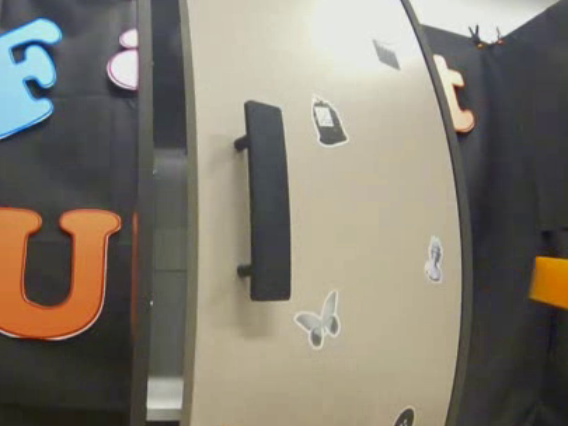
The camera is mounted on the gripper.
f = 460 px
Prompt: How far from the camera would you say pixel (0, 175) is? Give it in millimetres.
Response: 810 mm

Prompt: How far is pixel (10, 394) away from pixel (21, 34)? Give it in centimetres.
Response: 96.7 cm

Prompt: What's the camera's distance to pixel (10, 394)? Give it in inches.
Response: 27.5 in

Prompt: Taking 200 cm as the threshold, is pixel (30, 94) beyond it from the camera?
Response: nope

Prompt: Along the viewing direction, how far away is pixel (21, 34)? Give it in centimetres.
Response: 88.8 cm

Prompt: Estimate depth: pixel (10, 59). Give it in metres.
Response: 0.867 m

